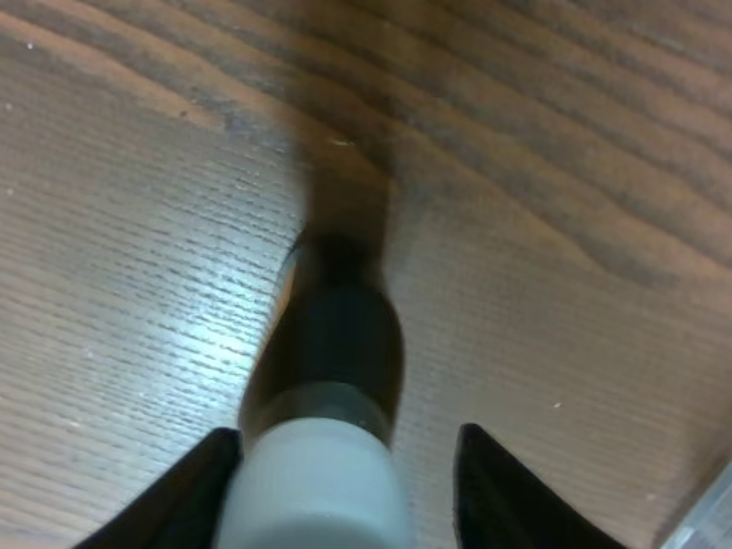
Prompt: Estimate the camera's range to point 151,288.
Response: approximately 17.0 cm

Prompt: Distance of point 673,229 from camera < 10 cm? True or false?
Response: false

Prompt: For this image, determine the depth of point 708,58.
Response: approximately 16.4 cm

